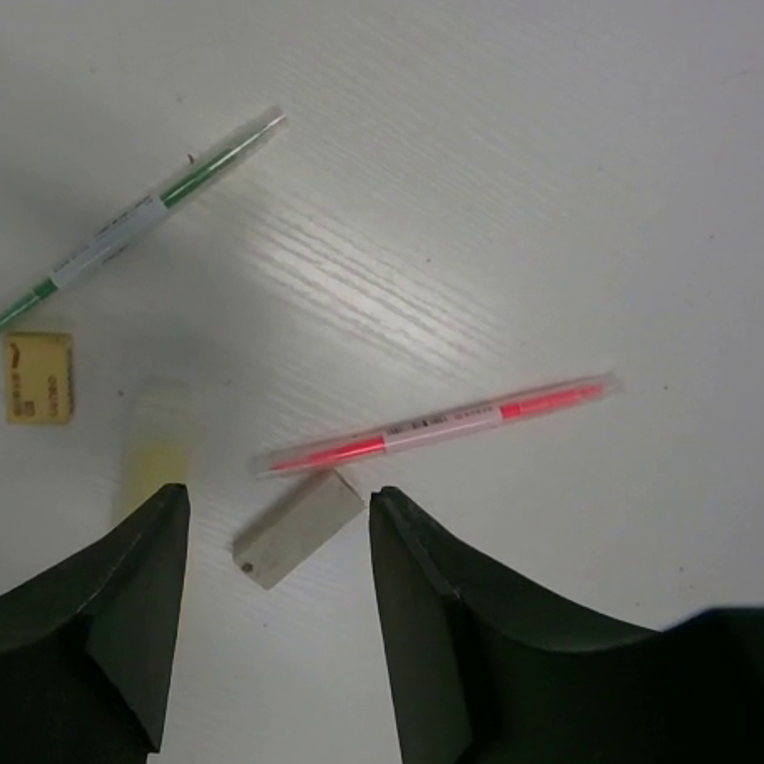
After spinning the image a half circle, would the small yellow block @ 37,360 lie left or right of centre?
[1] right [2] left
1

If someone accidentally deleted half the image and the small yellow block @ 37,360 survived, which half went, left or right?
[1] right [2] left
1

